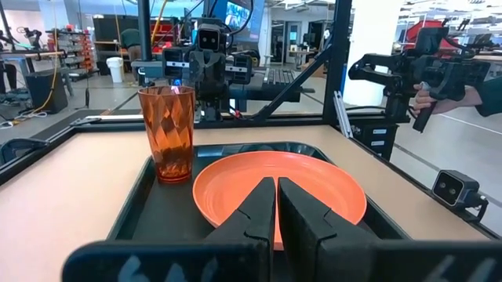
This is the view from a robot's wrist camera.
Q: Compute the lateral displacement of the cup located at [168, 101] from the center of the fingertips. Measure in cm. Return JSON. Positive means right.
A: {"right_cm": -13.9}
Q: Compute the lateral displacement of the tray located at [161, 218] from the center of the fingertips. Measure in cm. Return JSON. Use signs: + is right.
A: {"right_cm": -13.9}
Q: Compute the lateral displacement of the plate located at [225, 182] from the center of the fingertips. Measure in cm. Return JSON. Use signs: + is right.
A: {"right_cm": -5.6}
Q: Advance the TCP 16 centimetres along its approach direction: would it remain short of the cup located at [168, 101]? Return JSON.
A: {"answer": true}
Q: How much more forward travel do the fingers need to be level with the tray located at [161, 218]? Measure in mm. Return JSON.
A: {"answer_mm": 199}
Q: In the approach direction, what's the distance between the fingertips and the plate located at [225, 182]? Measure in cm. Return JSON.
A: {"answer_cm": 27.0}
